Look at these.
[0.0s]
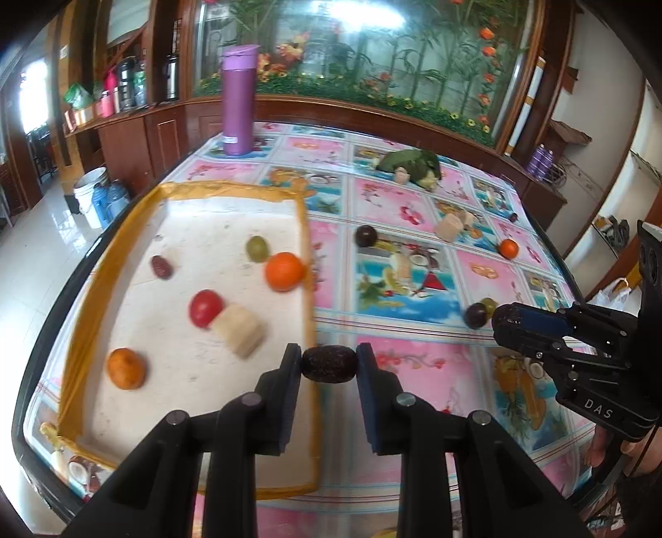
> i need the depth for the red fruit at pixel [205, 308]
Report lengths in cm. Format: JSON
{"answer_cm": 18.0}
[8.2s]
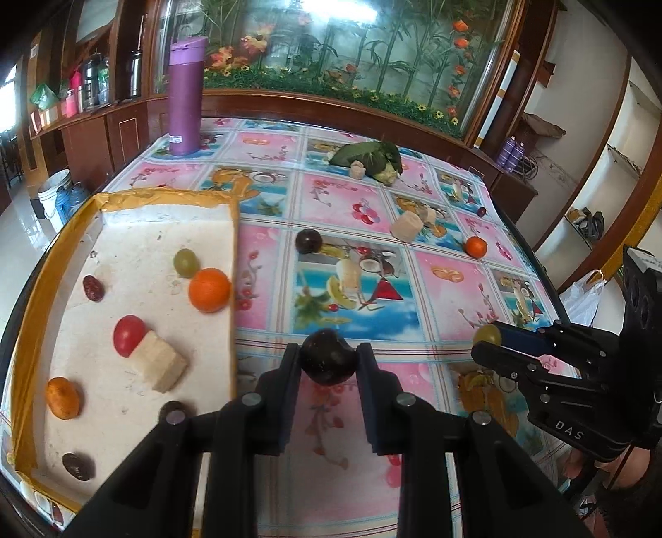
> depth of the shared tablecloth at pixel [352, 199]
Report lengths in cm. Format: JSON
{"answer_cm": 35.1}
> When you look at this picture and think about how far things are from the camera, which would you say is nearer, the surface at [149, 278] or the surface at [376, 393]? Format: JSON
{"answer": "surface at [376, 393]"}
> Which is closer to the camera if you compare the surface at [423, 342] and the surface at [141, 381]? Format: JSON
{"answer": "surface at [141, 381]"}
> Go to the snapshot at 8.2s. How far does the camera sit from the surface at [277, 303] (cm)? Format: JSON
{"answer_cm": 21.6}
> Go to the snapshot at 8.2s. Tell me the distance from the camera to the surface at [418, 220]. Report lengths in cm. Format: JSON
{"answer_cm": 30.0}
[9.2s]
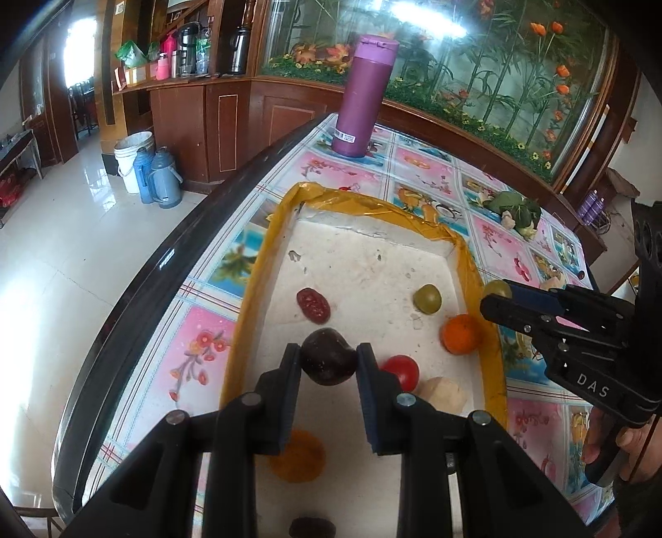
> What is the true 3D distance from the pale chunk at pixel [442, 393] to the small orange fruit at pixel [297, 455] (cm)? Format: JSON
{"answer_cm": 9.5}
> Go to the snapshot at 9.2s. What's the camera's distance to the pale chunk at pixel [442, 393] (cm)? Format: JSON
{"answer_cm": 13.9}
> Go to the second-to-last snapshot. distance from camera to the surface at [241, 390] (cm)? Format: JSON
{"answer_cm": 16.2}
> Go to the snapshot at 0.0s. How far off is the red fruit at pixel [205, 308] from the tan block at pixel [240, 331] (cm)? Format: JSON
{"answer_cm": 4.0}
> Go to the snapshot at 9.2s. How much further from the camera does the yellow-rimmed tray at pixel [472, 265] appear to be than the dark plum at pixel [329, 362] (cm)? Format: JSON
{"answer_cm": 11.5}
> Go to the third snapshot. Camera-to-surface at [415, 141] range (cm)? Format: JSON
{"answer_cm": 46.7}
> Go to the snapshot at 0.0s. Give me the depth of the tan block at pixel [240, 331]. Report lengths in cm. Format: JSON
{"answer_cm": 16.4}
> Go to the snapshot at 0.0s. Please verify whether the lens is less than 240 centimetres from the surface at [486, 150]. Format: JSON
{"answer": true}
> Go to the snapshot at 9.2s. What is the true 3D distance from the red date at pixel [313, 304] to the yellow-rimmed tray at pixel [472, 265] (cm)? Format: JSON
{"answer_cm": 16.1}
